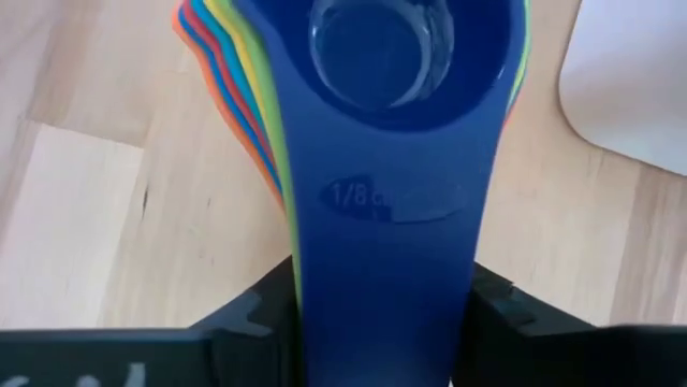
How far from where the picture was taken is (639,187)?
0.153 metres

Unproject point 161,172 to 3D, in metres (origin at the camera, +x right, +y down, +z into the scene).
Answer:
(-0.072, -0.010, 0.140)

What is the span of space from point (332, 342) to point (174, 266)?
92mm

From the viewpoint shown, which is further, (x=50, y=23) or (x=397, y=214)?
(x=50, y=23)

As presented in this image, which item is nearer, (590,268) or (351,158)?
(351,158)

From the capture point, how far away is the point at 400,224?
0.217 ft

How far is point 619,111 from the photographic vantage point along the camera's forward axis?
0.501 ft

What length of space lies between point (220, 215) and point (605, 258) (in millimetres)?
167

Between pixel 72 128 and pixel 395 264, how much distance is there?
14.4 centimetres

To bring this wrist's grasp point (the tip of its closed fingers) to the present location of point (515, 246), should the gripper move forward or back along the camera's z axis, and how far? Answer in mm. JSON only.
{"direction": "forward", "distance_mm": 39}

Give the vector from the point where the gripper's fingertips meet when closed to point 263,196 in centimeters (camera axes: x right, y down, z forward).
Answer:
(-4.2, -1.9, 3.3)

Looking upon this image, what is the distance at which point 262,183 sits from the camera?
142mm

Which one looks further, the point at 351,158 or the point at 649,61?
the point at 649,61

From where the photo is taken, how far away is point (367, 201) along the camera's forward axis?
0.212 ft

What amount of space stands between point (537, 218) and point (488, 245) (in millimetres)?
25

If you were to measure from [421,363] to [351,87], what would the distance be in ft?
0.201

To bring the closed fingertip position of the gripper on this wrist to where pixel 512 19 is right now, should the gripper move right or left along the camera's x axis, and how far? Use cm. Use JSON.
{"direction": "right", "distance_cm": 2.0}

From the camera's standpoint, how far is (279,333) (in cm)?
6.0

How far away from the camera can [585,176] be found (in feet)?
0.498

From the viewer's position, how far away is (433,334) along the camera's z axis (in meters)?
0.074

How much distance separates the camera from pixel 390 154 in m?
0.062

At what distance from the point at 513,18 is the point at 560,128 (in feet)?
0.372

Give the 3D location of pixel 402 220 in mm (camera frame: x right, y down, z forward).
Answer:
(12, 5, 66)

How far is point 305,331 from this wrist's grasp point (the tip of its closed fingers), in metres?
0.042

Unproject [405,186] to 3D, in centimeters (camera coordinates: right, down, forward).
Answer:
(1.2, -0.2, 6.4)
